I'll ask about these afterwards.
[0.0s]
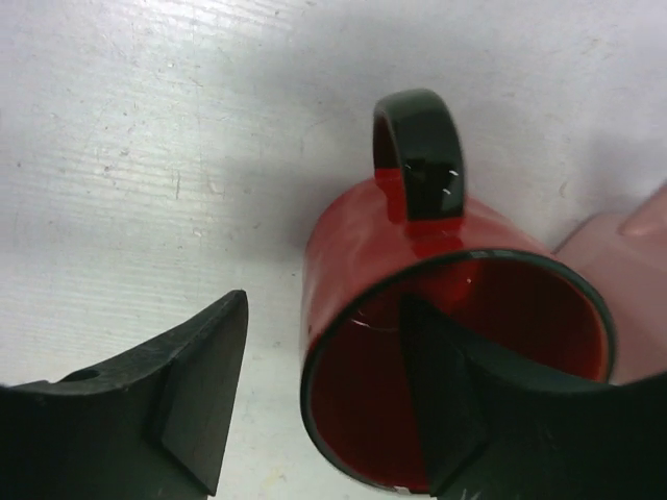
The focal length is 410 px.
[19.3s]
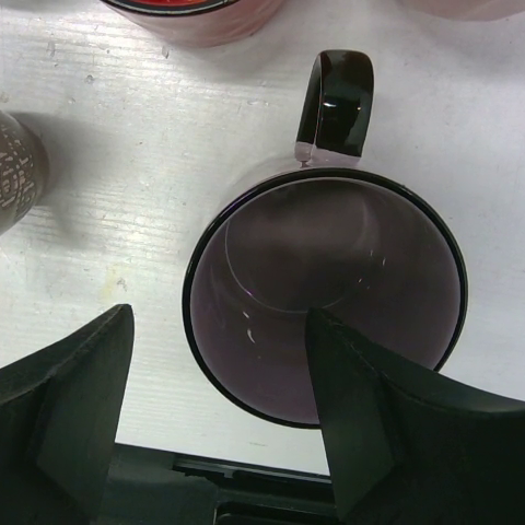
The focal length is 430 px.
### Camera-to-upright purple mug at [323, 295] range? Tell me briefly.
Somewhere near 21.8 cm.

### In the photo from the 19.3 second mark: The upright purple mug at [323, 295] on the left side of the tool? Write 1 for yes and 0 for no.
0

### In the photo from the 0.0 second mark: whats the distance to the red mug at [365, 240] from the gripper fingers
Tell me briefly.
Estimated at 4.2 cm.

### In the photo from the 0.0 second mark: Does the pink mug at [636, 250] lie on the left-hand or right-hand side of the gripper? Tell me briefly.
That's right.

